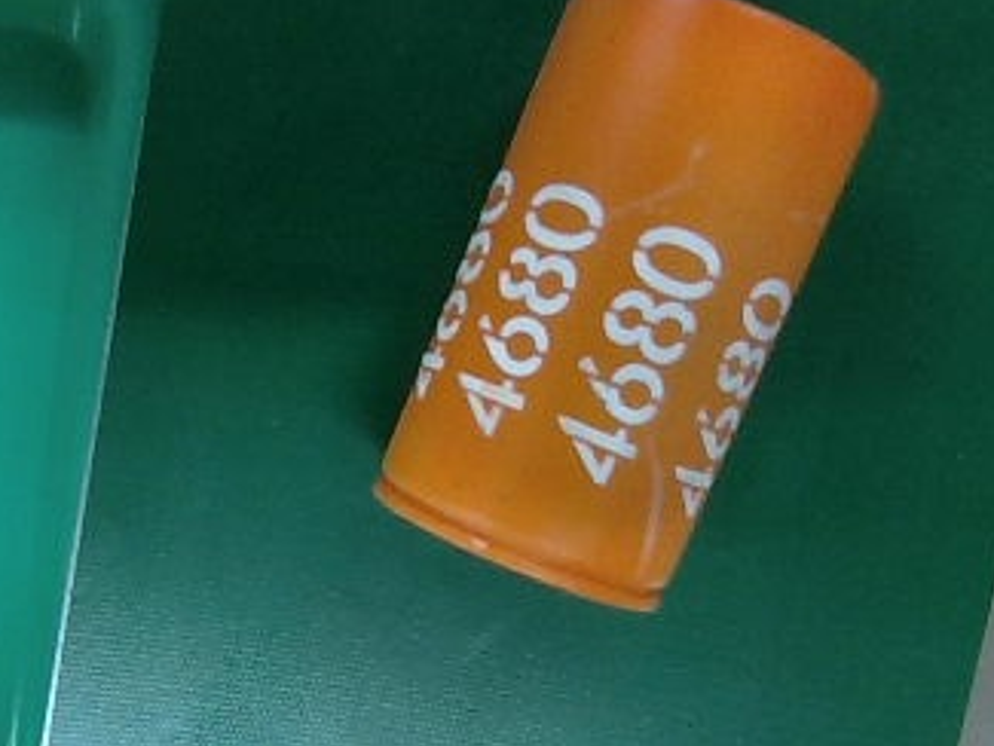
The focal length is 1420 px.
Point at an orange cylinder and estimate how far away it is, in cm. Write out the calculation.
Position in the image: (692, 132)
Edge pixels: (505, 563), (745, 3)
Span in pixels = √((745 − 505)² + (563 − 3)²) = 609 px
True span ≈ 7.6 cm
Distance from the camera = focal length × true span ÷ span in pixels = 1420 × 7.6 ÷ 609 = 17.7 cm
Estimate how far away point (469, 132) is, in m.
0.22
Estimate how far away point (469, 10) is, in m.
0.22
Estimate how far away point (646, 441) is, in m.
0.18
